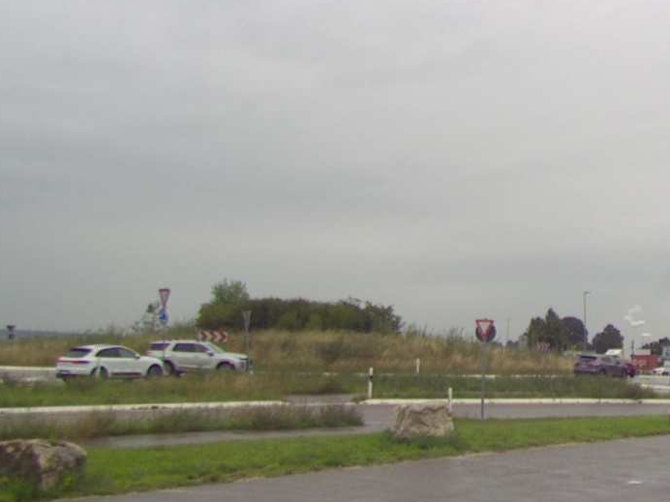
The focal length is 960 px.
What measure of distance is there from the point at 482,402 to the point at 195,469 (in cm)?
2692

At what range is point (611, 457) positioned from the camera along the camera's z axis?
1132 centimetres

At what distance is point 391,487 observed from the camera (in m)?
9.10

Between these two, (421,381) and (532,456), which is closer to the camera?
(532,456)

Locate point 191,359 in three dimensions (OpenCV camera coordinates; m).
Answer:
(-6.66, 5.07, 47.79)

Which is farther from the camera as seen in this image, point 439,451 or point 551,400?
point 551,400

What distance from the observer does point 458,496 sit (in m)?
8.58

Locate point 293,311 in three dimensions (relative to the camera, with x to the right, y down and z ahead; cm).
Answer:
(-267, 415, 6879)

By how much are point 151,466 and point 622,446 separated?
616 cm

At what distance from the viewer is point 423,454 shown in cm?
1172

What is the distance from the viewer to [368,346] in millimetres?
56271

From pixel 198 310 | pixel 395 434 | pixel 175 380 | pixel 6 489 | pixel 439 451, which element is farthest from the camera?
pixel 198 310

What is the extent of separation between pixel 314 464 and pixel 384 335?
5597cm

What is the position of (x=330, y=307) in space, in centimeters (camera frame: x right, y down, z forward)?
(-15, 390, 7054)

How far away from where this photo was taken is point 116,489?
908 centimetres

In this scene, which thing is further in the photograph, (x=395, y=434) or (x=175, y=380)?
(x=175, y=380)

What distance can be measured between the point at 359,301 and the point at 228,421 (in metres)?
48.8

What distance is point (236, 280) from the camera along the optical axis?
7848 centimetres

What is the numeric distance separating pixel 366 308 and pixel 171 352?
95.7 feet

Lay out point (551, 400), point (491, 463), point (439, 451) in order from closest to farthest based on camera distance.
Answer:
point (491, 463) < point (439, 451) < point (551, 400)

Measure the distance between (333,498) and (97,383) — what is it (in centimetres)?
2872

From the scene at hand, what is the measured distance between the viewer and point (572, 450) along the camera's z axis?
12144 mm

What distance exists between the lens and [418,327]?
75.1 m
